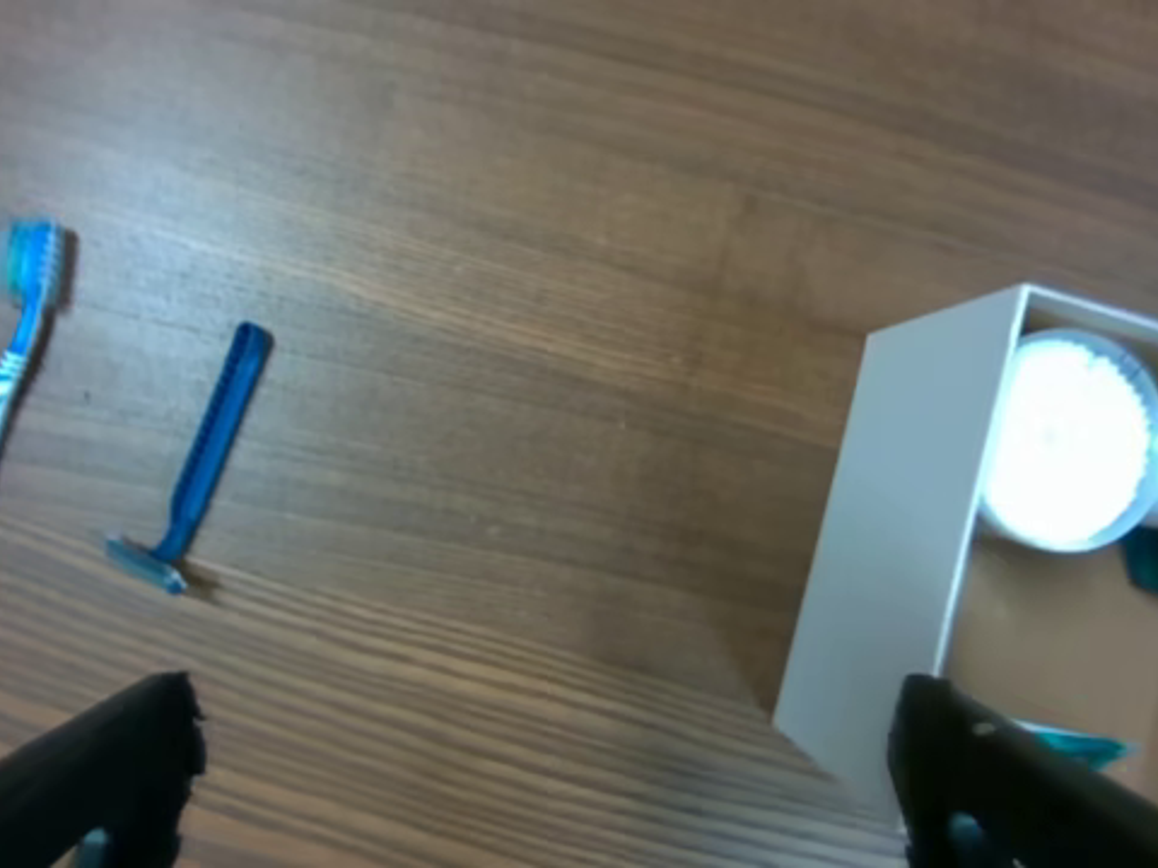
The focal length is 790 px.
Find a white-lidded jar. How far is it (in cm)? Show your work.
Position in the image: (1069, 483)
Endpoints: (1058, 551), (1098, 336)
Size in pixels = sqrt((1098 - 1058)^2 + (551 - 336)^2) = 219 px
Physical size: about 7.9 cm
Distance = focal length * physical size / size in pixels = 790 * 7.9 / 219 = 28.5 cm
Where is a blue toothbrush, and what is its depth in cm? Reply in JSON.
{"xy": [30, 251], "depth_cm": 31.8}
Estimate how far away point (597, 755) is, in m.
0.342
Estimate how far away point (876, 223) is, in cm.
36.4
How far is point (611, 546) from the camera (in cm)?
34.6
